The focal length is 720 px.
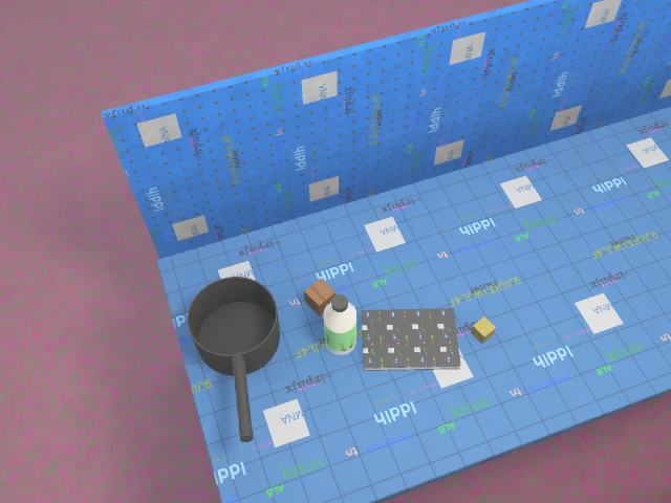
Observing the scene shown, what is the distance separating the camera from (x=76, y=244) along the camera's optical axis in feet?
8.217

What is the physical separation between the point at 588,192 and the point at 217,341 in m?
0.885

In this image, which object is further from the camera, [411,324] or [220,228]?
[220,228]

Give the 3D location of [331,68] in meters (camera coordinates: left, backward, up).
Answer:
(0.008, -1.517, 0.386)

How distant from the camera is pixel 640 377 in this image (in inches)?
54.09

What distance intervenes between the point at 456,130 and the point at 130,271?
4.039 ft

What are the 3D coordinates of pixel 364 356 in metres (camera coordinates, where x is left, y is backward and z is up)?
(-0.056, -1.391, -0.204)

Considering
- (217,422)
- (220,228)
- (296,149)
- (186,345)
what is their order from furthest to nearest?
1. (220,228)
2. (296,149)
3. (186,345)
4. (217,422)

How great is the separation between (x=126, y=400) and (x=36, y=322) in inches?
17.06

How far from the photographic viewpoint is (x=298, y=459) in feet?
4.255

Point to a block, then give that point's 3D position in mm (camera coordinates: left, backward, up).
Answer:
[482,329], at (-287, -1399, -152)

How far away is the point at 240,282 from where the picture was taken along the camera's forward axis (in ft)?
4.630

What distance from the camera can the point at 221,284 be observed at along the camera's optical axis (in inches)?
55.47

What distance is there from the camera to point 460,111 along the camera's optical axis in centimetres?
178.4

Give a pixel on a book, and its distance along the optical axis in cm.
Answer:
(410, 340), 141.0 cm

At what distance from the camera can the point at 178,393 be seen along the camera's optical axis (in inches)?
86.44

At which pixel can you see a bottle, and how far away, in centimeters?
[340, 325], 131.3 centimeters

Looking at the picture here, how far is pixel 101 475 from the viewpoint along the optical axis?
2.062 metres

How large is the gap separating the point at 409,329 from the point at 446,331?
0.072 m

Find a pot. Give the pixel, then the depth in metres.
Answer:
[235,329], 1.439 metres

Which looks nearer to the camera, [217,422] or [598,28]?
[217,422]
